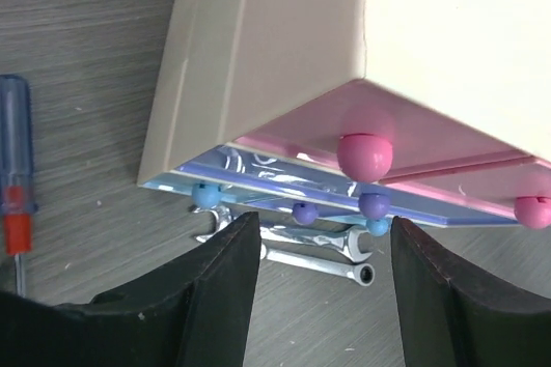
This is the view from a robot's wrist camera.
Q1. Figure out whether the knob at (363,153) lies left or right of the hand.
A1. right

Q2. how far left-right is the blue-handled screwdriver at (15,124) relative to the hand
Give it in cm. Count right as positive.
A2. -17.9

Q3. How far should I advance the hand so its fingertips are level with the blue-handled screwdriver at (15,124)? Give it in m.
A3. 0.087

